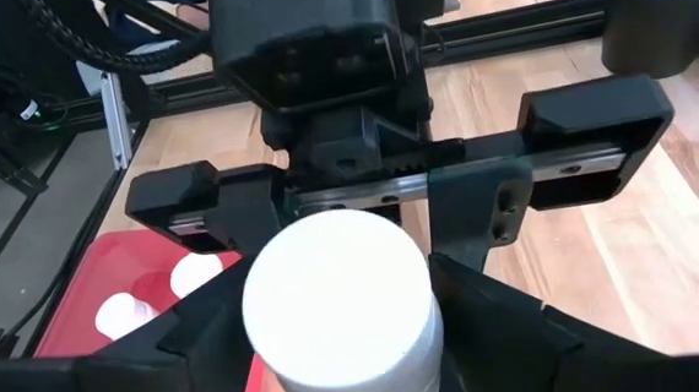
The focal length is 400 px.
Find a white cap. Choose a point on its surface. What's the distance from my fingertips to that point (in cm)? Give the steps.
Where the fingertips would meet: pixel (352, 270), depth ~ 10.9 cm
White cap: pixel (343, 324), depth ~ 7.1 cm
Forward = object depth - fingertip depth = 7.1 - 10.9 = -3.8 cm
Right of the fingertips ~ -0.5 cm
Down from the fingertips ~ 0.3 cm
Distance = sqrt(forward**2 + right**2 + down**2) = sqrt((-3.8)**2 + (-0.5)**2 + 0.3**2) = 3.8 cm
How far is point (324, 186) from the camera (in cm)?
15.0
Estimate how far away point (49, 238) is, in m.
1.803
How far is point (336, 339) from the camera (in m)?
0.070
